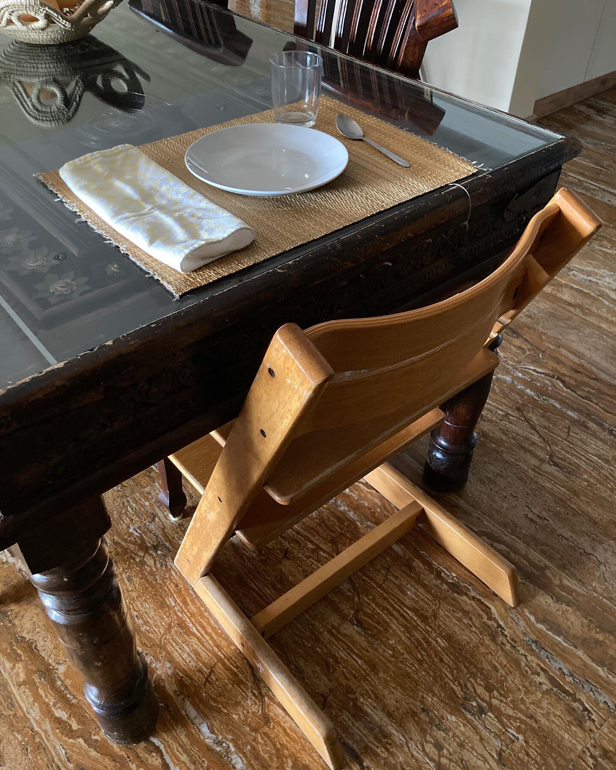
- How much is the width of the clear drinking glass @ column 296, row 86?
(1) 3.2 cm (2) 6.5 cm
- (2) 6.5 cm
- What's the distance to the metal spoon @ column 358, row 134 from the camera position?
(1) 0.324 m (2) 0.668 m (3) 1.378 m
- (3) 1.378 m
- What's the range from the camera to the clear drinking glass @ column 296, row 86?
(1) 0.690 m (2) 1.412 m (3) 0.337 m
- (2) 1.412 m
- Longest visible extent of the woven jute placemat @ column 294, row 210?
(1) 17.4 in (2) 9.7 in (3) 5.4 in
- (1) 17.4 in
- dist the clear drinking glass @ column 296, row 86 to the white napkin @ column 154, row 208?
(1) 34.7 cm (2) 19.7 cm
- (1) 34.7 cm
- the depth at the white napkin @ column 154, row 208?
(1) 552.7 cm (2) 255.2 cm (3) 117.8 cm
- (3) 117.8 cm
